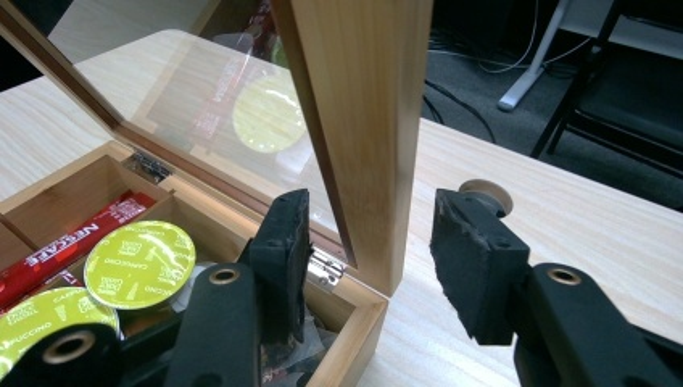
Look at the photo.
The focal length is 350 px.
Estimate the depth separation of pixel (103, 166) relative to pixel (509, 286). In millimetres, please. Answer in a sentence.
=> Along the optical axis, pixel (103, 166) is offset behind pixel (509, 286) by 176 mm.
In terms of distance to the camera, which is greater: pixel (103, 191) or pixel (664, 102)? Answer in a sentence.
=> Of the pair pixel (103, 191) and pixel (664, 102), the one farther out is pixel (664, 102).
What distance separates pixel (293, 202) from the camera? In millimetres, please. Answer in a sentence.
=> Pixel (293, 202) is at a depth of 86 mm.
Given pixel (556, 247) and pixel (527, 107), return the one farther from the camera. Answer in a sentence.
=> Between pixel (556, 247) and pixel (527, 107), the one lying at greater depth is pixel (527, 107).
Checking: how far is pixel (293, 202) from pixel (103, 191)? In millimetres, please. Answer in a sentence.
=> distance from pixel (293, 202) to pixel (103, 191) is roughly 232 mm
